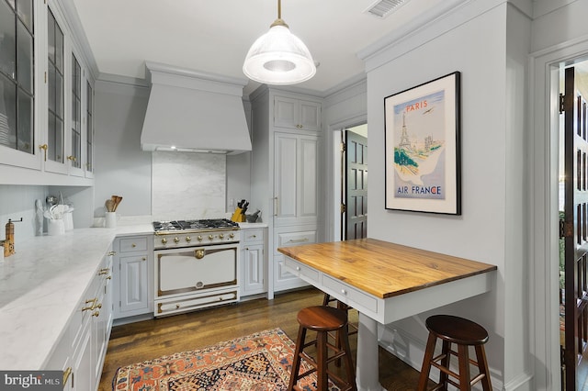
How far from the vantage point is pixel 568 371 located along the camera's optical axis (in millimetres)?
1873

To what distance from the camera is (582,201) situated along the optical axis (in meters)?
1.99

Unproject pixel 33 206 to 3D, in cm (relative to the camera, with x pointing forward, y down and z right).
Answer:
(249, 10, -220)

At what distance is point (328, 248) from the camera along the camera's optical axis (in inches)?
86.5

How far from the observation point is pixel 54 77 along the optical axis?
1.76 metres

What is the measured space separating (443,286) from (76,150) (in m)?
2.78

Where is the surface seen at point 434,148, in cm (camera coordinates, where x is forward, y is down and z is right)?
(205, -33, 97)

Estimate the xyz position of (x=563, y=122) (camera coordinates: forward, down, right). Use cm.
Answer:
(185, -46, 169)

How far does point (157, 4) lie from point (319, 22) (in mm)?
1130

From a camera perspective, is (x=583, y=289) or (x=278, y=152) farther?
(x=278, y=152)

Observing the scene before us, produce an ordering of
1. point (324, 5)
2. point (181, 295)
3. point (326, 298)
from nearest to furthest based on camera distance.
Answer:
point (324, 5)
point (326, 298)
point (181, 295)

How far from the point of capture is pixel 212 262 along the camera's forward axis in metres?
3.27

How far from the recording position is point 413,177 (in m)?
2.19

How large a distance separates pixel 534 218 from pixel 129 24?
3.12 m

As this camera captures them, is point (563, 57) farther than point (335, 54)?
No

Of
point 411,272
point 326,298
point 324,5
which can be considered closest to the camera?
point 411,272

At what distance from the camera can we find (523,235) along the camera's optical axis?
1819 mm

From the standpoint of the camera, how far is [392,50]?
7.80 feet

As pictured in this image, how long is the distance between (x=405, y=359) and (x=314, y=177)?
7.48ft

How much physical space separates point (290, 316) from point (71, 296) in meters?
2.29

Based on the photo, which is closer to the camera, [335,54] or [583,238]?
[583,238]

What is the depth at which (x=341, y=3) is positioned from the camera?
1.98 metres

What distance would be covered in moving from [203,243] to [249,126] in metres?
1.75
